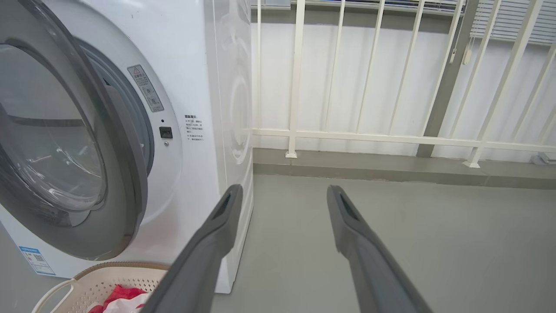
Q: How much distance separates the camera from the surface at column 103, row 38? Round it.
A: around 13 inches
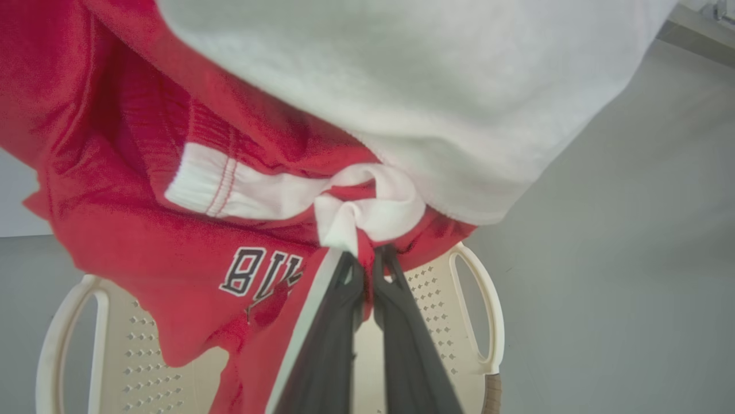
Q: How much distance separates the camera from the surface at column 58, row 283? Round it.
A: around 11 inches
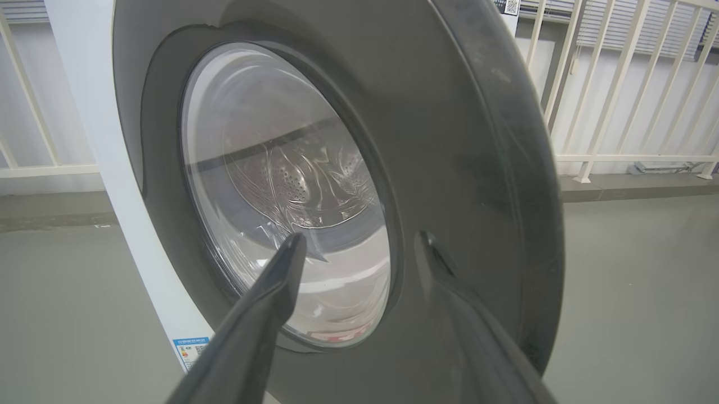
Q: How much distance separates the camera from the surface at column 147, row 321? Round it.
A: around 27 inches
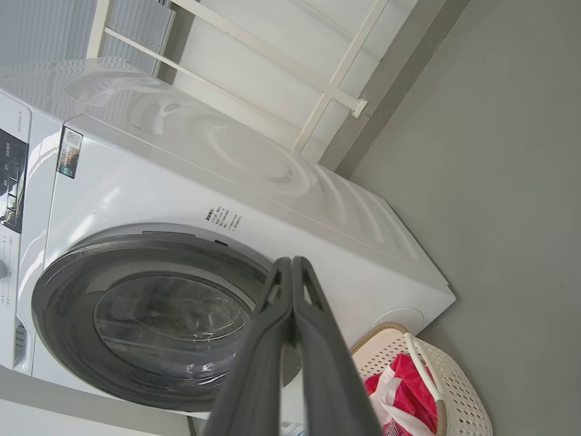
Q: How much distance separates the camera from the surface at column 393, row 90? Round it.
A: around 42 inches
